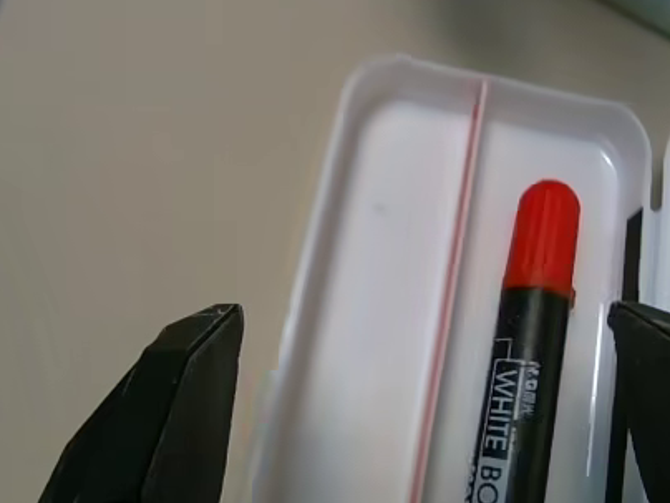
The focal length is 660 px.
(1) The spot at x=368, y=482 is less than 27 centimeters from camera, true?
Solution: Yes
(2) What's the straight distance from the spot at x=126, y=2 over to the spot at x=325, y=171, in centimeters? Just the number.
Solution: 8.1
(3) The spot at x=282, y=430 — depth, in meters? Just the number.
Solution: 0.159
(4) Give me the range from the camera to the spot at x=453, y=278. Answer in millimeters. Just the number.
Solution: 168
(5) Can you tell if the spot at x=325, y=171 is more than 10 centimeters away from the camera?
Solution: Yes
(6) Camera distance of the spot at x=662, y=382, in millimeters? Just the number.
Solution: 98
